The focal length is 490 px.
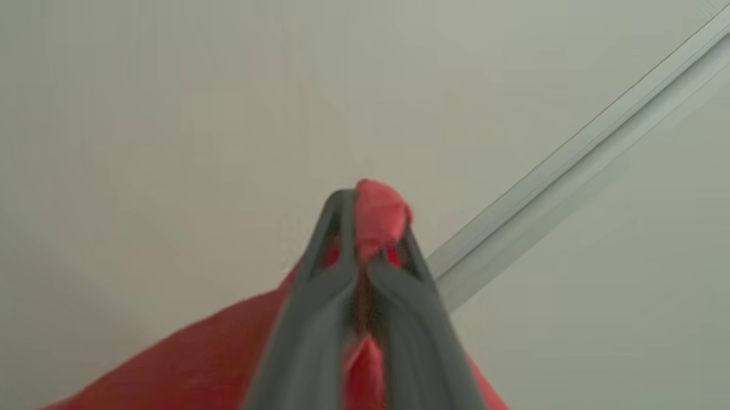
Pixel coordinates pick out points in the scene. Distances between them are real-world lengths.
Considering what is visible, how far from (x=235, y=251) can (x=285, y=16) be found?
0.601 feet

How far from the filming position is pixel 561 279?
493 mm

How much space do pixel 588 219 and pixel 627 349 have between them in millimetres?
177

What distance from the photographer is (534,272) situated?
48.1cm

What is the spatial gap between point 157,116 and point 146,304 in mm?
150

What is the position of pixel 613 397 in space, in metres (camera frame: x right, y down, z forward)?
(0.286, 0.221, 0.569)

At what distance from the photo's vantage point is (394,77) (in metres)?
0.375

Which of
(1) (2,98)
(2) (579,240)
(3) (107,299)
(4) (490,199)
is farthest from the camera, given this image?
(2) (579,240)

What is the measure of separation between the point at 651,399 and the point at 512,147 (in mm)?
389

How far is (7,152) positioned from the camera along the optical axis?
32.7cm

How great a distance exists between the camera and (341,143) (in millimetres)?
383

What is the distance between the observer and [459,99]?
15.58 inches

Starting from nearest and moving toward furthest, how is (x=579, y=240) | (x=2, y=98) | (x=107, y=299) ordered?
1. (x=2, y=98)
2. (x=107, y=299)
3. (x=579, y=240)

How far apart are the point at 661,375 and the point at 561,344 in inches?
6.50

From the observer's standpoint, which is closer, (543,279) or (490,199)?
(490,199)

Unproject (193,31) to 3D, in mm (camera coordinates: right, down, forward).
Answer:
(-116, -118, 328)

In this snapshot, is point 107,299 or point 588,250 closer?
point 107,299

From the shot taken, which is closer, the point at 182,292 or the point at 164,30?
the point at 164,30

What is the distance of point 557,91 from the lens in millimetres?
417

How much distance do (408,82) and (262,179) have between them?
0.444 feet

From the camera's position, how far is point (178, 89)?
1.113 feet

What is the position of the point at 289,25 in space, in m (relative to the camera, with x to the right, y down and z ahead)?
(-0.053, -0.127, 0.342)

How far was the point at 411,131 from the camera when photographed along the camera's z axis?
1.294ft
